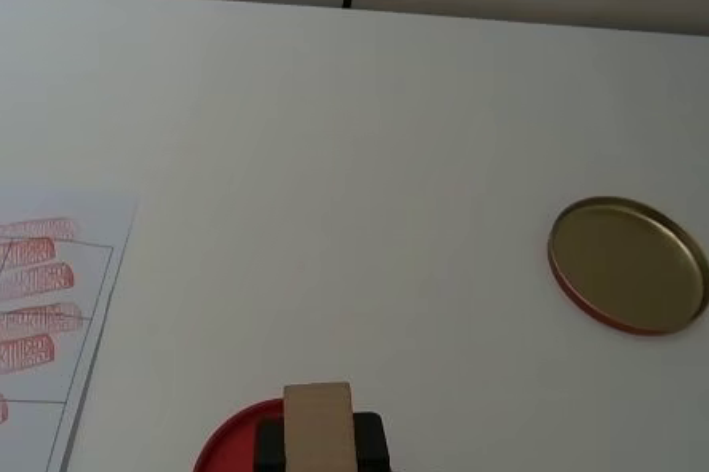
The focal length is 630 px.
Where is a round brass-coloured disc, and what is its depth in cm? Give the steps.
Pixel: (625, 260)
Endpoints: (552, 228), (707, 305)
Size in pixels = √((707 − 552)² + (305 − 228)²) = 173 px
Actual size ≈ 6.8 cm
Depth = focal length × actual size ÷ size in pixels = 630 × 6.8 ÷ 173 = 24.8 cm
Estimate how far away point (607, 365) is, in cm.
23.8
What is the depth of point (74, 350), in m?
0.220
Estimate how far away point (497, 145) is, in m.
0.297
